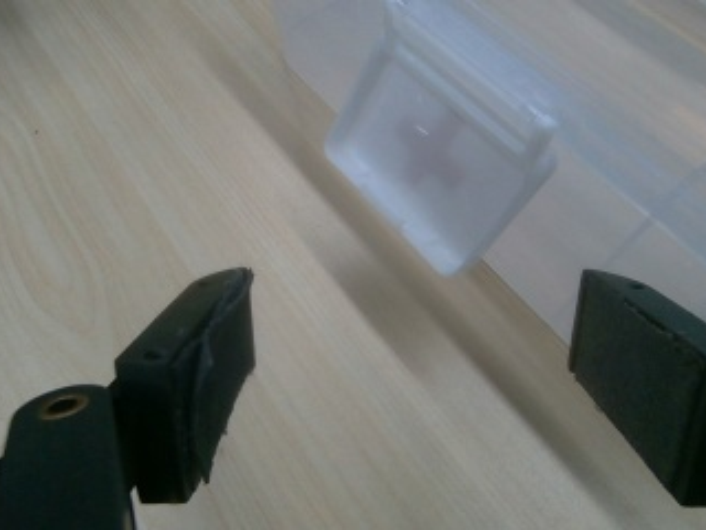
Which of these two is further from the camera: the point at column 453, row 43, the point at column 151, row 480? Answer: The point at column 453, row 43 is deeper.
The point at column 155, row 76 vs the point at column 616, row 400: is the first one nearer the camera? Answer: no
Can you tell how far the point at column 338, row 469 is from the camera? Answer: 173 millimeters.
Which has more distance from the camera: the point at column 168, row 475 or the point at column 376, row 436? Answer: The farther one is the point at column 376, row 436.
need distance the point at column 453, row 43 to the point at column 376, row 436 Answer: ~134 millimeters
